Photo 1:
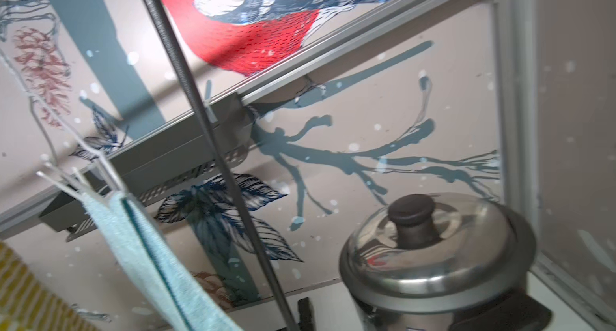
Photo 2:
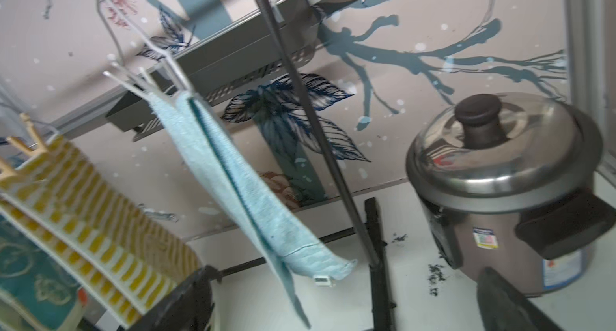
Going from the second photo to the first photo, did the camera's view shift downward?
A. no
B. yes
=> A.
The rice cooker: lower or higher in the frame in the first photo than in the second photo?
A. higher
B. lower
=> B.
